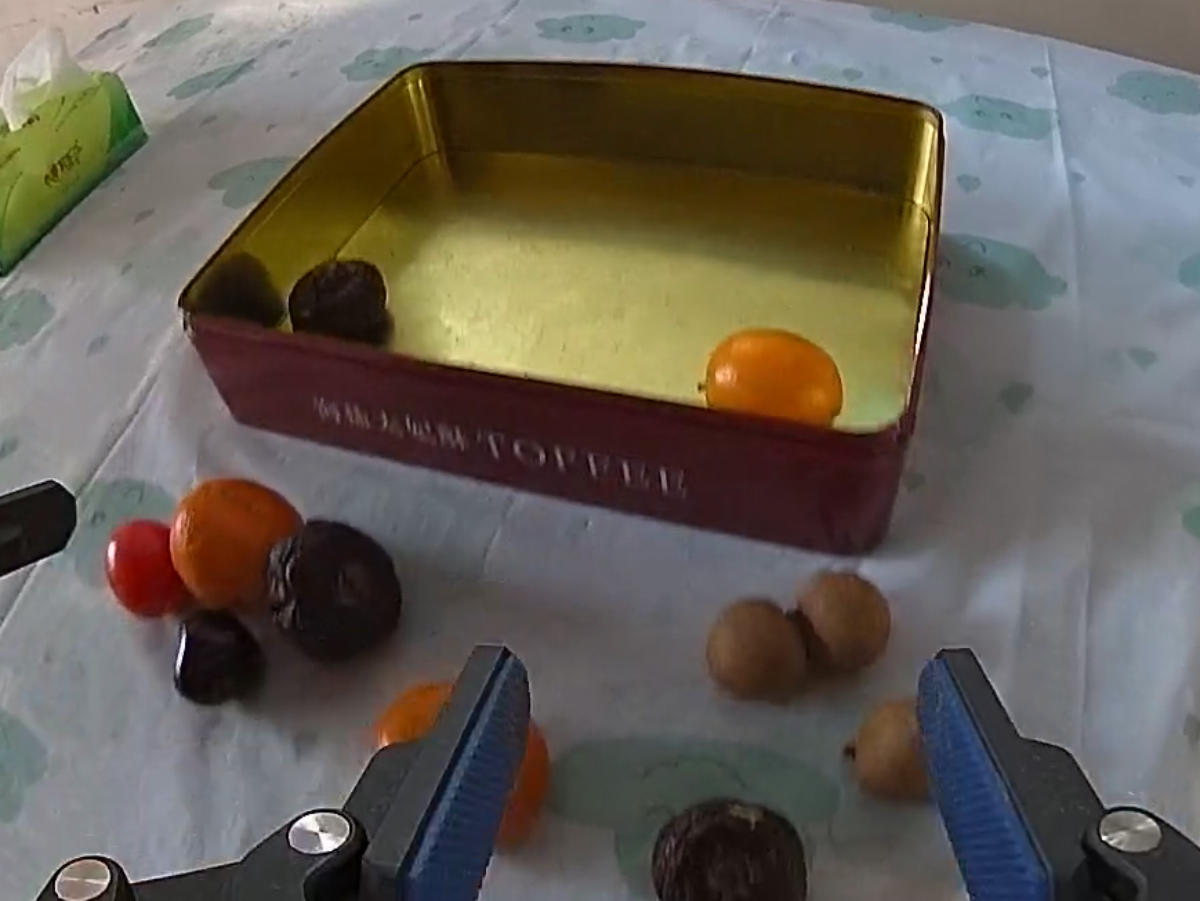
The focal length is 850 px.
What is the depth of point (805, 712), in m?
0.206
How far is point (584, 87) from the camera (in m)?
0.334
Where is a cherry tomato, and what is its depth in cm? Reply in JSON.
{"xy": [142, 565], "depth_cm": 20.5}
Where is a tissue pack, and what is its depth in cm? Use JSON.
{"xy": [35, 174], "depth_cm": 34.0}
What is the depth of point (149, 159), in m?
0.404
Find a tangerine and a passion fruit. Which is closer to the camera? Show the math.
Tangerine: at (772, 377), depth ~ 23.8 cm
Passion fruit: at (340, 301), depth ~ 27.8 cm
Comparison: 23.8 < 27.8
Closer: tangerine
